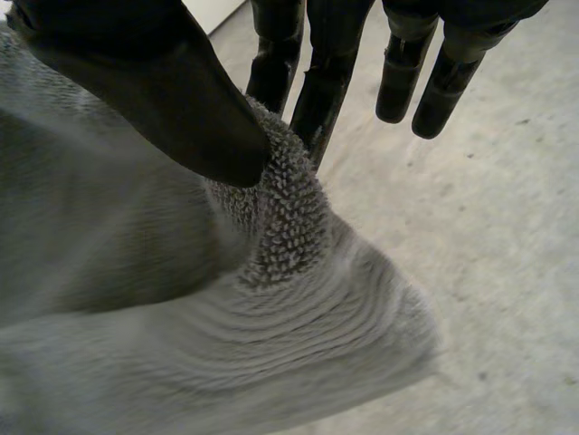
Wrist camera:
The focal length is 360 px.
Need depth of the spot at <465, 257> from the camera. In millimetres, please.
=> I'd say 591 mm.
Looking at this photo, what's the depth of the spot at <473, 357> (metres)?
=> Depth: 0.513 m.
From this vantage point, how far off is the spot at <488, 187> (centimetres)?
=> The depth is 65.0 cm.
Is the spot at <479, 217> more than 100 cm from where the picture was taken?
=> No
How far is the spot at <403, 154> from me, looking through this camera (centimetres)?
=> Around 72.5 cm.
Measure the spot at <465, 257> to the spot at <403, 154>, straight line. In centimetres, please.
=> About 24.4 cm, straight-line.
